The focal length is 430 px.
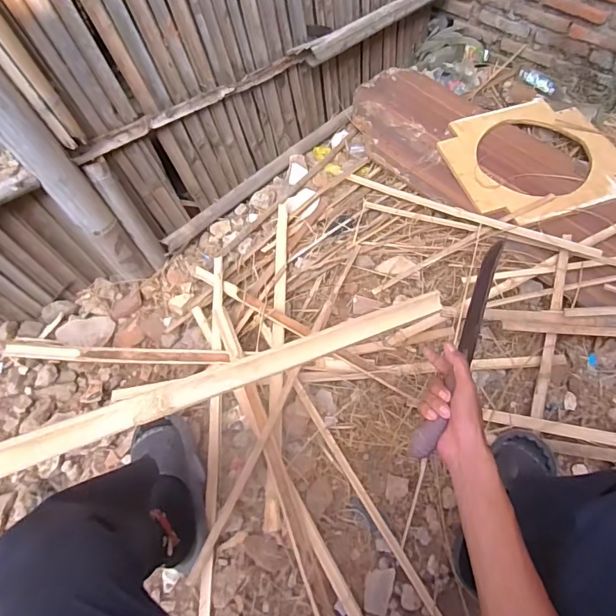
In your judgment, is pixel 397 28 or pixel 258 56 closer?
pixel 258 56

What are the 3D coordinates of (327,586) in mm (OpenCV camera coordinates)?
(44, 480, 860)

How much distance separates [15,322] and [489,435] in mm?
1125

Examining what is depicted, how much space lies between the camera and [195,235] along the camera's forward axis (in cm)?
121.3

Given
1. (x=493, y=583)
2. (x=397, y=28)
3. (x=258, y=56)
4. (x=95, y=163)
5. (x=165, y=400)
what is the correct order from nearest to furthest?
(x=165, y=400)
(x=493, y=583)
(x=95, y=163)
(x=258, y=56)
(x=397, y=28)

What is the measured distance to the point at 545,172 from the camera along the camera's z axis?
3.707 feet

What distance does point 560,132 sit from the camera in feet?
3.948

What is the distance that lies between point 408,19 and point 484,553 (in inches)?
62.32

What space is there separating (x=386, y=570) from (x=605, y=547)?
0.487 m

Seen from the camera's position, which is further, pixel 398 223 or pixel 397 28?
pixel 397 28

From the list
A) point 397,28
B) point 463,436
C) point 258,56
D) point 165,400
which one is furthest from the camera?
point 397,28

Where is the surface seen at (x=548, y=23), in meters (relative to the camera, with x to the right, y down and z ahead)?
(0.816, -0.963, 1.241)

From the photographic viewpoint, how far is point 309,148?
1366 millimetres

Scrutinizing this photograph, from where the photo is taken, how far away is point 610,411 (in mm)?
921

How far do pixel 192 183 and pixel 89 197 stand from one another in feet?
0.932

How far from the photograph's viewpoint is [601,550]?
46.9 cm

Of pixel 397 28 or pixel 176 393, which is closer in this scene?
pixel 176 393

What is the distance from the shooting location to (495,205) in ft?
3.662

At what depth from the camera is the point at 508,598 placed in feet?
1.445

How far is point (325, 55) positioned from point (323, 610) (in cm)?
127.9

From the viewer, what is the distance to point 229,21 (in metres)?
0.959

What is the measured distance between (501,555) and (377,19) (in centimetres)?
135.6

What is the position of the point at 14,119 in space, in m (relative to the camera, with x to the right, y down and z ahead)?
(-0.517, -0.346, 0.777)
